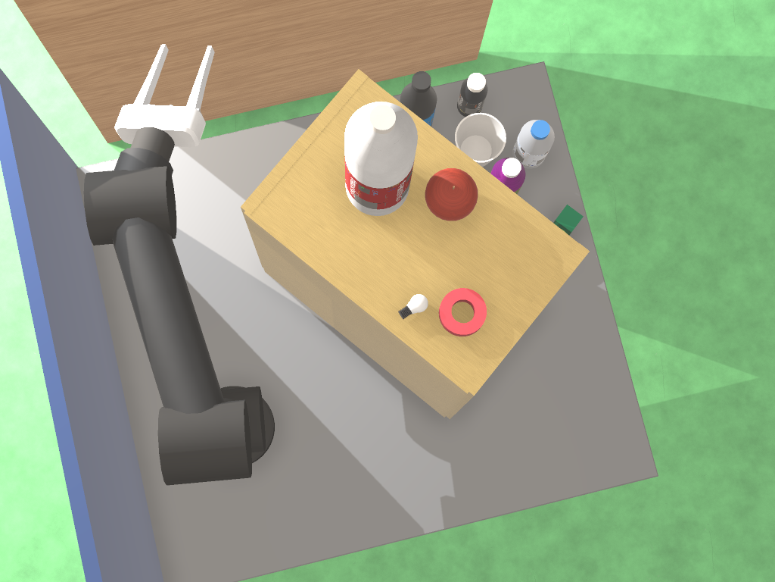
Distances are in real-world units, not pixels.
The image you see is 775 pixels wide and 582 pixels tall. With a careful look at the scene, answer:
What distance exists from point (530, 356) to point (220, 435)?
71.9 cm

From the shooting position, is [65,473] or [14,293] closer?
[65,473]

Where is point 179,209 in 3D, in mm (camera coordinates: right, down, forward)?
(-355, -139, 2245)

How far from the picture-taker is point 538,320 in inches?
87.80

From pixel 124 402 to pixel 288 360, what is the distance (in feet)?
0.918

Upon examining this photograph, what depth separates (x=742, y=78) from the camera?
9.974 ft

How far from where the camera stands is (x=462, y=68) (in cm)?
302.6

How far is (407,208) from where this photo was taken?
1.802m

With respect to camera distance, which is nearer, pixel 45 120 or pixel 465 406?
pixel 465 406

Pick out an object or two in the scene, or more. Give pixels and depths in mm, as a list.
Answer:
- bulb (414,305): 1758 mm

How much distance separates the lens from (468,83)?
7.093ft

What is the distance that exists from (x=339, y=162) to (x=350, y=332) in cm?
38.5

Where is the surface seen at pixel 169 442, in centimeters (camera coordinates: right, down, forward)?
(-27.6, 19.2, 166.2)

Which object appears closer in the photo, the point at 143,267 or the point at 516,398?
the point at 143,267

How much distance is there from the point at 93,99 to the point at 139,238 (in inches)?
40.22

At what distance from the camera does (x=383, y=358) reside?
6.881 ft

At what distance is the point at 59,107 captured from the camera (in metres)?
2.985

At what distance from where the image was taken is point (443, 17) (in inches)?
106.69
